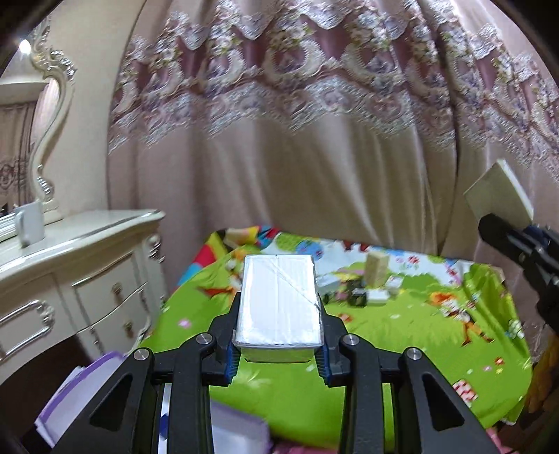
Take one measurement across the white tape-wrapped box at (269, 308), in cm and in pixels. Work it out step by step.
Physical span ≈ 3.5 cm
Edge pixels: (238, 308), (321, 308)
Span in the image = 321 - 238 = 83 px
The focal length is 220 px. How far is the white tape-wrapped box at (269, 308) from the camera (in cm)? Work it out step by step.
Depth = focal length × physical span / span in the image = 220 × 3.5 / 83 = 9.3 cm
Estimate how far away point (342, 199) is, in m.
0.68
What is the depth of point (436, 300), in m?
0.47
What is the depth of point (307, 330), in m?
0.08
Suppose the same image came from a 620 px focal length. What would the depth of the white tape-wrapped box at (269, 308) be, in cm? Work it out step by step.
Depth = focal length × physical span / span in the image = 620 × 3.5 / 83 = 26.1 cm
